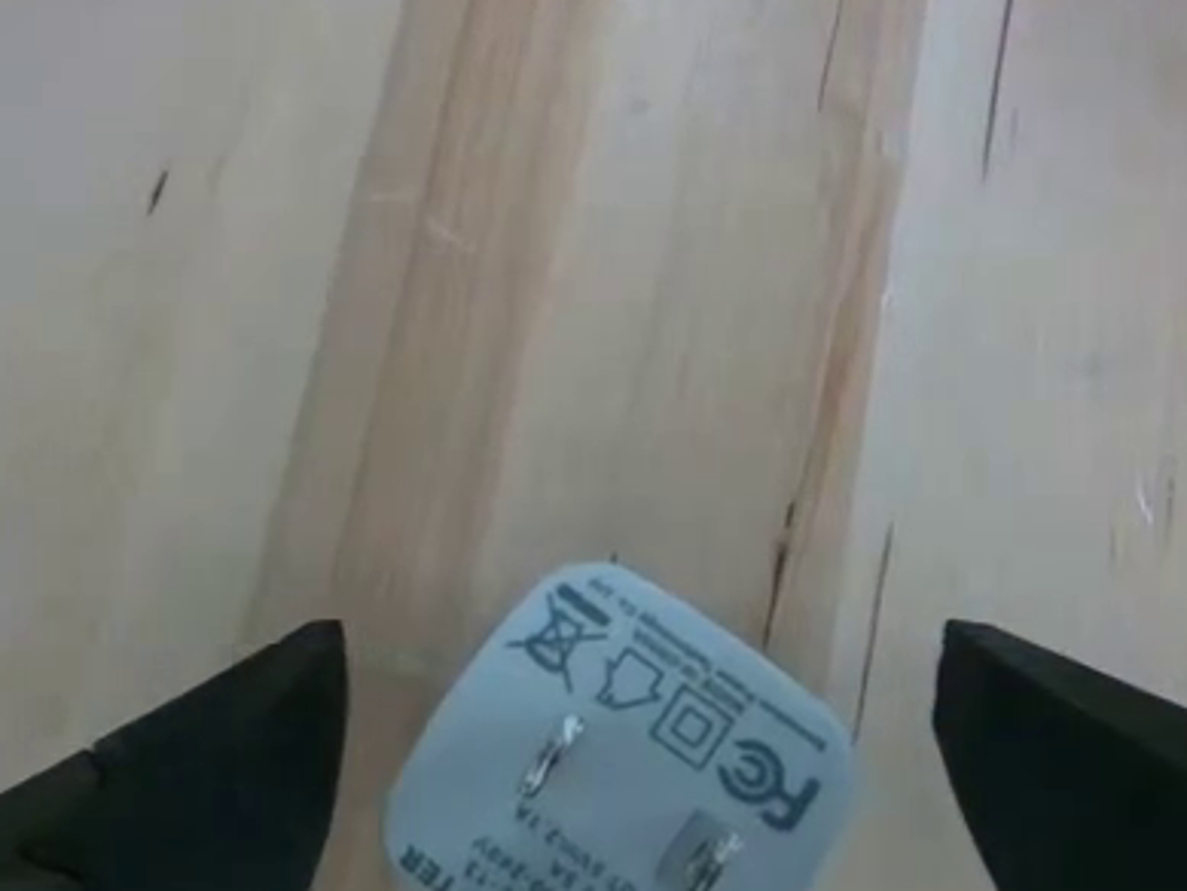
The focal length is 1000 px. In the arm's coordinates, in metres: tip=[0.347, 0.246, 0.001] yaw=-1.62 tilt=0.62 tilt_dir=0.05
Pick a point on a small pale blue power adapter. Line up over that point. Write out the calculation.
Small pale blue power adapter: at (620, 810)
Going straight down, the gripper lands at: (664, 672)
Offset right in the image ~ -0.004 m
Offset up in the image ~ -0.013 m
Image right, in the arm's axes = (cos(yaw), sin(yaw)) = (cos(-1.62), sin(-1.62)) = (-0.049, -0.999)
Image up, in the arm's axes = (-sin(yaw), cos(yaw)) = (0.999, -0.049)
Move = offset right * image right + offset up * image up = -0.004 * (-0.049, -0.999) + (-0.013) * (0.999, -0.049) = (-0.013, 0.005) m
Target = tip + move = (0.347, 0.246) + (-0.013, 0.005) = (0.334, 0.251) m
Distance to move = sqrt((-0.013)**2 + 0.005**2) = 0.014 m
Lined up before the move (within 0.02 m)? 0.014 < 0.02, so yes
